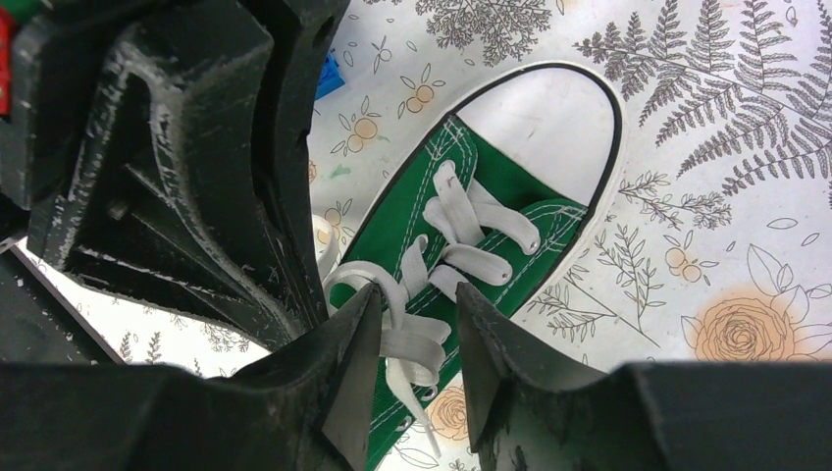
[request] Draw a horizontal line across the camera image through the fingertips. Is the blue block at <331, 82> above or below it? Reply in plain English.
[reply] The blue block at <331, 82> appears above the fingertips in the camera image.
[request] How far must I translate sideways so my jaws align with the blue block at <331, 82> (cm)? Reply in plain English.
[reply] Taken left-right from the claw, the blue block at <331, 82> is located 4.5 cm left.
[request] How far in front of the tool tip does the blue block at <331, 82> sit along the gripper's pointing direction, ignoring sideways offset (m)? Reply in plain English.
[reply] The approach-axis offset between the TCP and the blue block at <331, 82> is 0.118 m.
